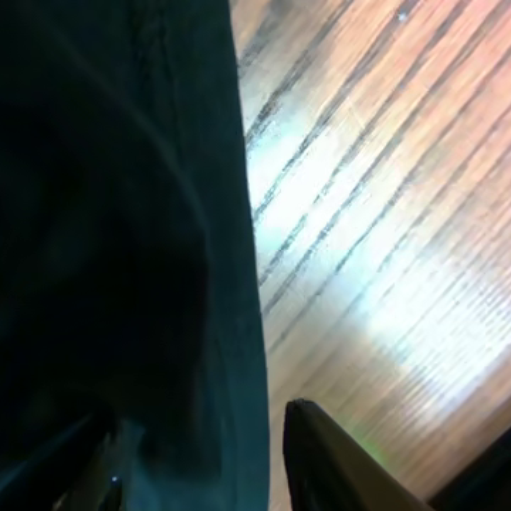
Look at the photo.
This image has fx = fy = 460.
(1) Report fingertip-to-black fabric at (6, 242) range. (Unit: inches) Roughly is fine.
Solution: 2 in
